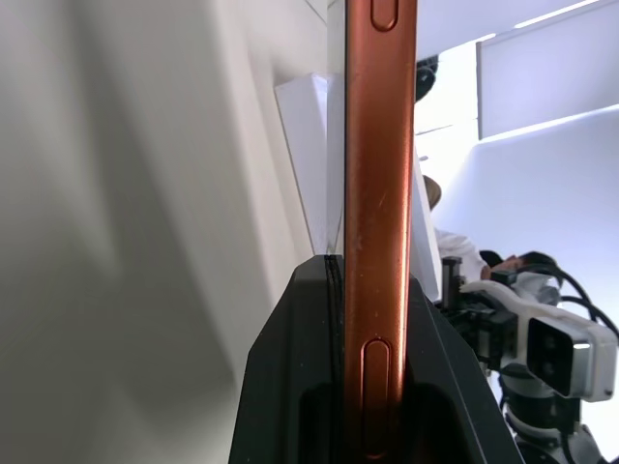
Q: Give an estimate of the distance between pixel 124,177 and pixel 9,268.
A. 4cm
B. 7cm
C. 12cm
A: A
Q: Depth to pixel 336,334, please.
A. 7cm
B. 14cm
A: A
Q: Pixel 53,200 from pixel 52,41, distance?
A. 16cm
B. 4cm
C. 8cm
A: B
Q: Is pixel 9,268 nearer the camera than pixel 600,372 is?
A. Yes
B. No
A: A
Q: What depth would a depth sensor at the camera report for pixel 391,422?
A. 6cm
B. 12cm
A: A
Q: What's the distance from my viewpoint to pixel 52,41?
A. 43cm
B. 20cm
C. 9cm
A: C
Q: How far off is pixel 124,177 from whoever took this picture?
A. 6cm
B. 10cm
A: B
